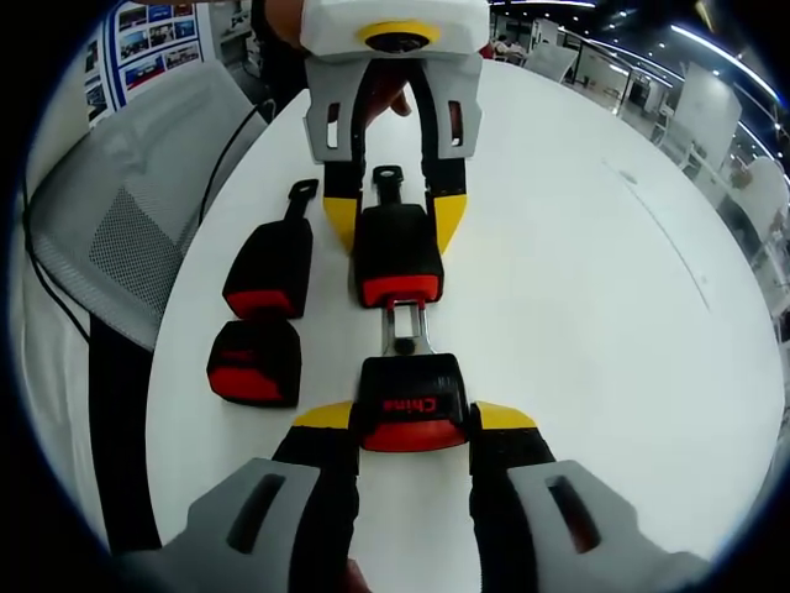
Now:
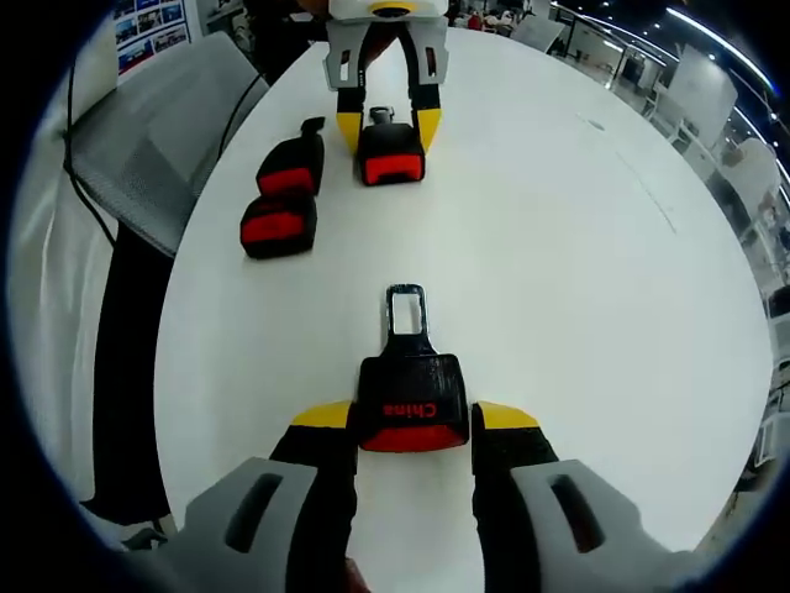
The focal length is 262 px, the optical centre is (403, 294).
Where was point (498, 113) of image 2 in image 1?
[527, 174]
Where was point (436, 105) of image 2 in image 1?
[460, 189]
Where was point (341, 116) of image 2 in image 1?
[330, 203]
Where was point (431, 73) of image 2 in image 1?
[455, 140]
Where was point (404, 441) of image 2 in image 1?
moved
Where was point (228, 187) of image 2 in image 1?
[205, 274]
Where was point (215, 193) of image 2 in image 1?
[191, 279]
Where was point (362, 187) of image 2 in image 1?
[359, 308]
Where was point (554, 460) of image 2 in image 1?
on the gripper
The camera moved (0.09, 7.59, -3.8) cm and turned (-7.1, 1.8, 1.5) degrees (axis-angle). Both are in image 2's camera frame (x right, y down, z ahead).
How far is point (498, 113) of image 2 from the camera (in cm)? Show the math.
Same point in image 1: (527, 174)
Lens distortion: too large to triangulate
Estimated depth ≈ 27.6 cm
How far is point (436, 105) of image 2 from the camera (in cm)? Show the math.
Same point in image 1: (460, 189)
Lens distortion: too large to triangulate
Estimated depth ≈ 17.4 cm
